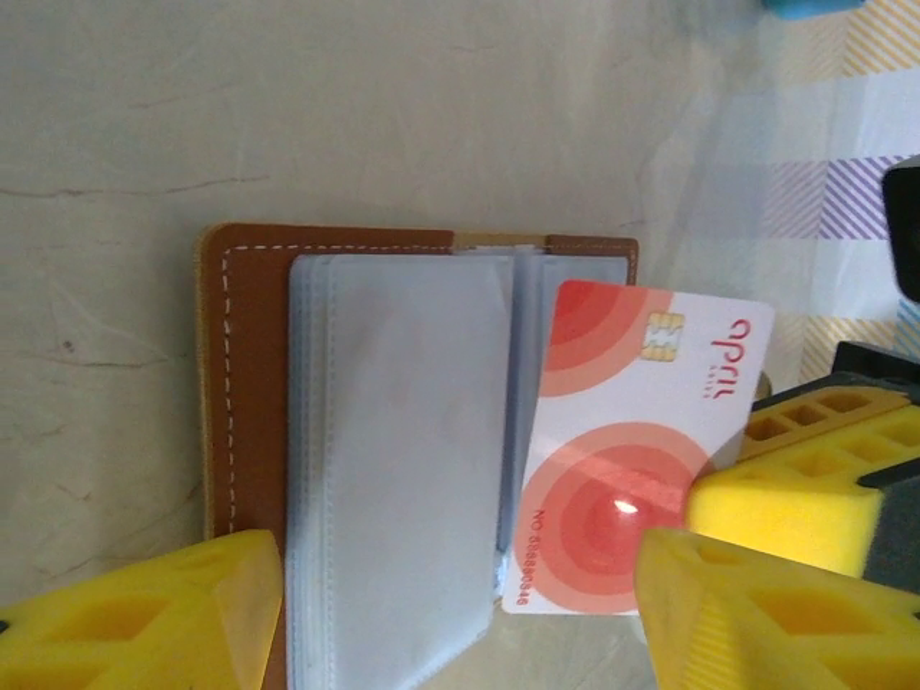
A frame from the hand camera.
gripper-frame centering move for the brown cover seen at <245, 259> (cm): left: 3.1 / up: 4.8
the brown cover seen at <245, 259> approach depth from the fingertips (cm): 1.2
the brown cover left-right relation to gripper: left
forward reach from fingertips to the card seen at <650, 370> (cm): 4.8
